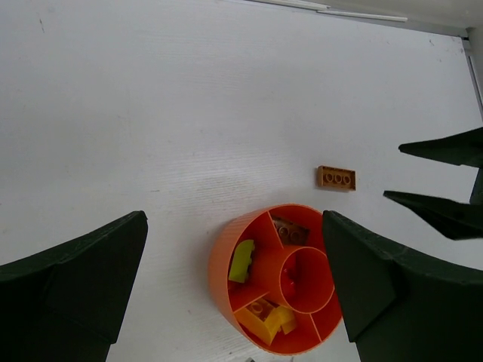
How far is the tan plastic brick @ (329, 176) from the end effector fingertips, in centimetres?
~32.9 cm
